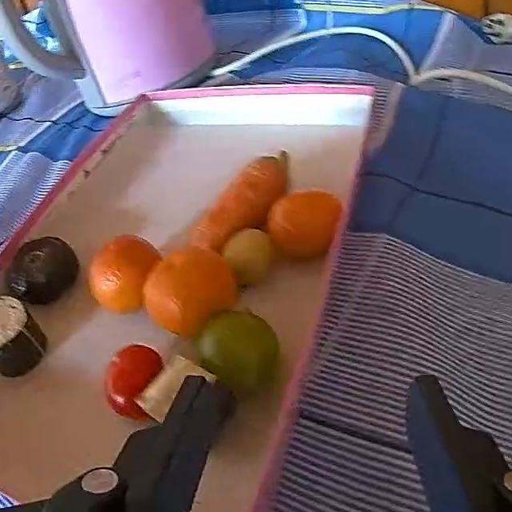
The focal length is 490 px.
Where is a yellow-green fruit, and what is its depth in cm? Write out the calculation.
Position in the image: (250, 250)
Edges: (238, 232), (263, 278)
Size in the image = sqrt((263 - 238)**2 + (278 - 232)**2) = 52 px
Physical size ~ 2.5 cm
Distance = focal length * physical size / size in the image = 490 * 2.5 / 52 = 23.6 cm
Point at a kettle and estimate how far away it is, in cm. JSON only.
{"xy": [122, 2], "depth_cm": 34.7}
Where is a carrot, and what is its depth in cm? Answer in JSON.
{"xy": [242, 204], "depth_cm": 24.9}
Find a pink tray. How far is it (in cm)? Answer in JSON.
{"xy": [29, 435], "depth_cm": 19.1}
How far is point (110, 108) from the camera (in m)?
0.409
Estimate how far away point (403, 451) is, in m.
0.174
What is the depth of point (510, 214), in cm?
26.0
